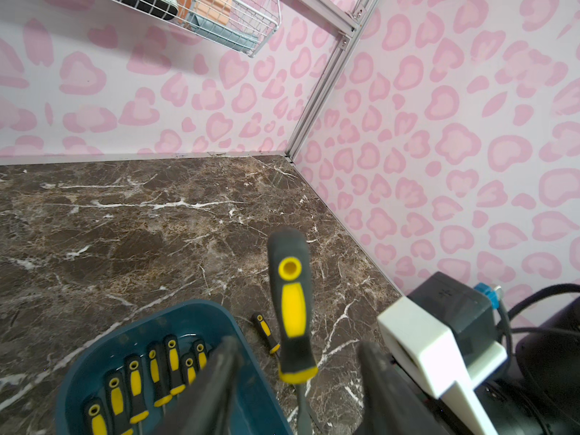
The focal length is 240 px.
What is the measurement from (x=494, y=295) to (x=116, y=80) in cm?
54.9

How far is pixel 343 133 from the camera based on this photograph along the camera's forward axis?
2.423 ft

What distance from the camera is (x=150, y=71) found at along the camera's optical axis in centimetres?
43.5

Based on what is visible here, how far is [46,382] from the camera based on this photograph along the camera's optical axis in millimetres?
254

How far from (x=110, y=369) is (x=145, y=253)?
0.507 feet

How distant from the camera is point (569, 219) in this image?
448mm

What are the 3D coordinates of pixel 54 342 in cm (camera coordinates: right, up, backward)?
(-25.8, -12.8, -27.6)

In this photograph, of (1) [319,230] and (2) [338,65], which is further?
(2) [338,65]

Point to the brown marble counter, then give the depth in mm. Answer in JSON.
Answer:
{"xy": [107, 226], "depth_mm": 385}

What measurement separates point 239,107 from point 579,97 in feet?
2.192

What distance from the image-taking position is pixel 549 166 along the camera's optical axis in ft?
1.485

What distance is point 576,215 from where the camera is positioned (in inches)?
17.34

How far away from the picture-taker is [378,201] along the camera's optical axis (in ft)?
2.305

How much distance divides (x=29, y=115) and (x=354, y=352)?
630mm

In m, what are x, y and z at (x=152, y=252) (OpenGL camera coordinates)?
(-0.215, -0.051, -0.391)

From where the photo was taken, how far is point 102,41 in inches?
14.48

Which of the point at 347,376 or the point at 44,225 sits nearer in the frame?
the point at 44,225

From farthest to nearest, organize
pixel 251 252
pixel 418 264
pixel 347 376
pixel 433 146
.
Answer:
pixel 418 264, pixel 433 146, pixel 251 252, pixel 347 376
